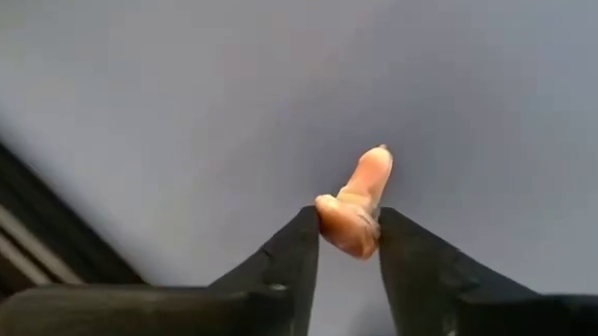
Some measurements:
Q1. closer to camera: point [56, 20] or point [38, 165]?
A1. point [56, 20]

Q2. Please tell me the depth of point [14, 280] as seen from the camera. Report lengths in centimeters. Just the number.
A2. 16.4

Q3. Which has the larger distance to the camera, point [344, 327] or point [267, 66]?
A3. point [344, 327]

Q4. Find the distance between point [253, 112] and the camera. Report lengths in centimeters. Just the number.
A4. 12.0

Q5. What's the range from the camera to point [392, 15]? Report lengths in centimeters. Just the number.
A5. 10.1

Q6. Compute the norm of the vector from point [14, 280] to point [38, 165]. Report lengths in centimeters. Just the number.
A6. 6.1

